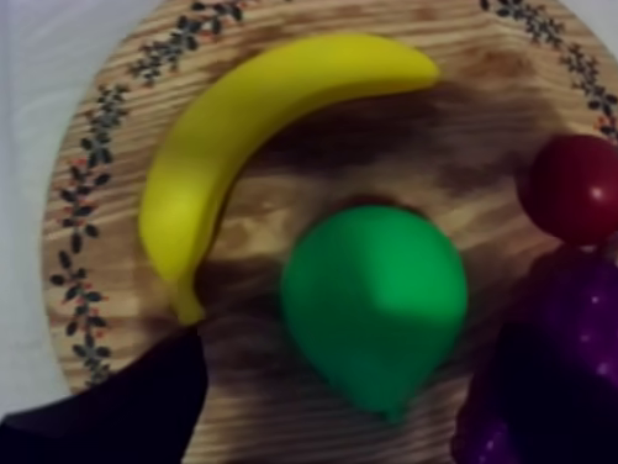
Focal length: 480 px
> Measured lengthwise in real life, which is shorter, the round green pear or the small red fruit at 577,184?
the small red fruit
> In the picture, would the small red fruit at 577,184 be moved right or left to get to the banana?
left
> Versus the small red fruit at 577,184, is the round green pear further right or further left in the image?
left
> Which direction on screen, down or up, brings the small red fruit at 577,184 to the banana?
up
